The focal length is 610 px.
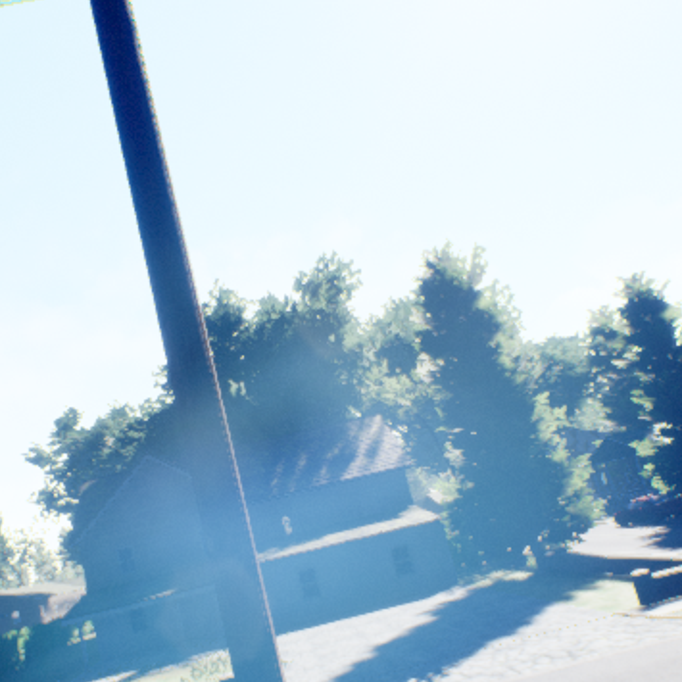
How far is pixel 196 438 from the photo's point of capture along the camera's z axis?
2.68 m

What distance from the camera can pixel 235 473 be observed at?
106 inches

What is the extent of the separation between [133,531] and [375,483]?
15.0m

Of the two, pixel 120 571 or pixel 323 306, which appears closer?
pixel 120 571

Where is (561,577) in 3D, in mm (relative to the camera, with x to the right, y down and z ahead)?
(9250, 10103, 25554)

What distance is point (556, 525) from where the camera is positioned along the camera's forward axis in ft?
84.6

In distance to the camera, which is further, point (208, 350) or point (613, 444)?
point (613, 444)

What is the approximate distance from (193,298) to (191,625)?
3549 centimetres

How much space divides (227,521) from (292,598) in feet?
98.3

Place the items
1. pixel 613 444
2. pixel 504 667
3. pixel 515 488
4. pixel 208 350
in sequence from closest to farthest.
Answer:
pixel 208 350 → pixel 504 667 → pixel 515 488 → pixel 613 444

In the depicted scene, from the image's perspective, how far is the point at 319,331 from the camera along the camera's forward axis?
5272 centimetres

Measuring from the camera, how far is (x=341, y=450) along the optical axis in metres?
39.9

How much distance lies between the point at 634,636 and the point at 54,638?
4715 cm

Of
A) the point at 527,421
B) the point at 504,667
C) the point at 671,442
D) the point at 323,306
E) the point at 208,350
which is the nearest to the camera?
the point at 208,350

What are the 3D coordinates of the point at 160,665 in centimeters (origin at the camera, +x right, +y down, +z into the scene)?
(-819, 1474, 2520)

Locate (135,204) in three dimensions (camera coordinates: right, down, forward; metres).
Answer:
(-1.02, -0.64, 3.07)

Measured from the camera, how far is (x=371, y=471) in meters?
37.2

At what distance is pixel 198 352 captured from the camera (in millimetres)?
2822

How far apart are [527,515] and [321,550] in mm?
10556

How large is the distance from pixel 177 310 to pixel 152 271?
9.7 inches

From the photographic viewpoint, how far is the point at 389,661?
670 inches

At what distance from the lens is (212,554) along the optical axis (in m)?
2.56

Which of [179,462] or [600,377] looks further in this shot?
[600,377]
